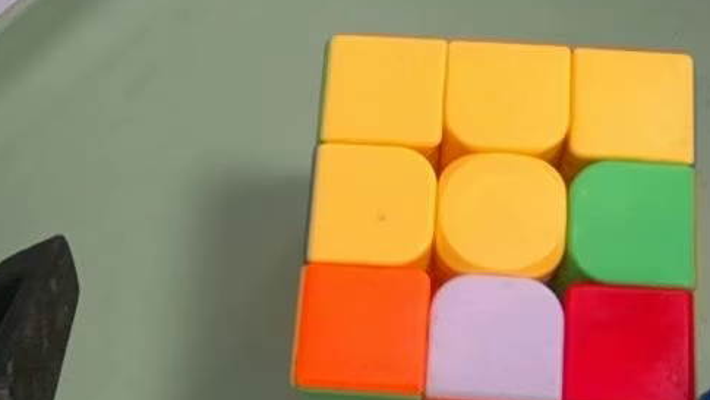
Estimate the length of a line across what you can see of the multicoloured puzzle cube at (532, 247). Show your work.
Physical size ≈ 5.4 cm
Edge pixels: (309, 238), (695, 255)
Apparent size = √((695 - 309)² + (255 - 238)²) = 386 px
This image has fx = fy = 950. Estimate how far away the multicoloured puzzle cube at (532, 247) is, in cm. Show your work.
Distance = focal length · physical size / apparent size = 950 · 5.4 / 386 = 13.3 cm
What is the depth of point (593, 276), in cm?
13.2
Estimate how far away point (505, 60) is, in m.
0.14
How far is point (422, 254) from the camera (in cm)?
13.4
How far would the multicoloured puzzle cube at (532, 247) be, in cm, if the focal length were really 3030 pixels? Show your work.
Distance = focal length · physical size / apparent size = 3030 · 5.4 / 386 = 42.4 cm
